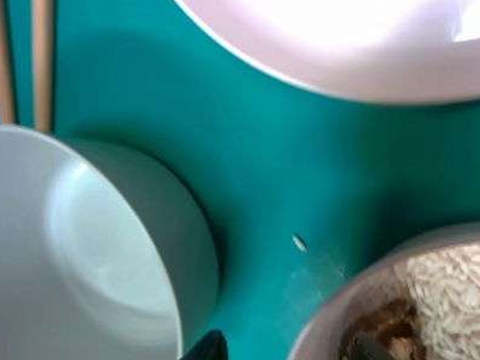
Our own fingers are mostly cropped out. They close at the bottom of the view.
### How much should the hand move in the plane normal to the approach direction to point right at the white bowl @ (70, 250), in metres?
left: 0.106, down: 0.024

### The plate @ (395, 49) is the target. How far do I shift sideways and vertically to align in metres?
right: 0.033, up: 0.067

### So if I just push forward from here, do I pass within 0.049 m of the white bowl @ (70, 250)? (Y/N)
N

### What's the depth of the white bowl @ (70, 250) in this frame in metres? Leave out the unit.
0.188

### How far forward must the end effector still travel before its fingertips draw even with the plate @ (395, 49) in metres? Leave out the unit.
0.055

